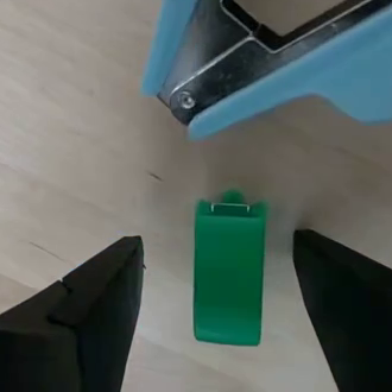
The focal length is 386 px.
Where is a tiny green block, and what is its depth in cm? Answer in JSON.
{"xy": [228, 275], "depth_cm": 9.1}
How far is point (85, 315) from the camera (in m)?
0.061
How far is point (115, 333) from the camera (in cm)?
7.7
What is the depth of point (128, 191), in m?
0.095
